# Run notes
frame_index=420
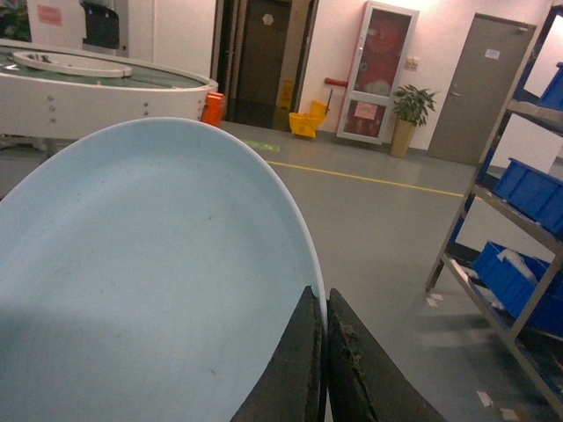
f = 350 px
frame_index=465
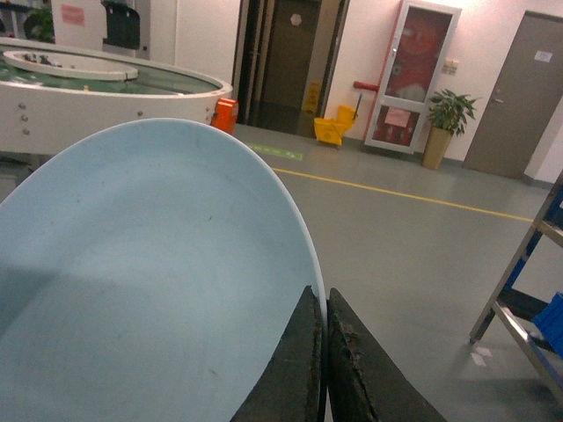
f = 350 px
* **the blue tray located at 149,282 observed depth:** 14.0 centimetres
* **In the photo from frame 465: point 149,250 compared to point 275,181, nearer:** point 275,181
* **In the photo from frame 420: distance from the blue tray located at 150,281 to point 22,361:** 5.9 centimetres
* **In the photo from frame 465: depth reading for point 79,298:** 14.8 centimetres
